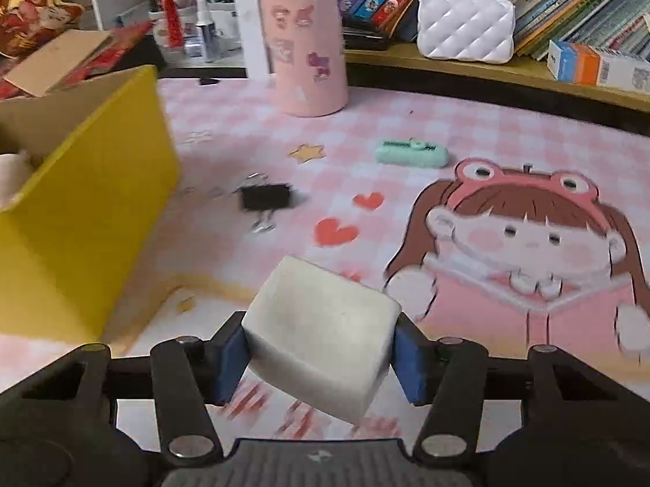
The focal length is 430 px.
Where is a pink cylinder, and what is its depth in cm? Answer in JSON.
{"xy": [302, 25], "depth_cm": 43.6}
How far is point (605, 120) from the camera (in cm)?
45.9
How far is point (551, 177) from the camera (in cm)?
37.2
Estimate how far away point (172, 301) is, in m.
0.295
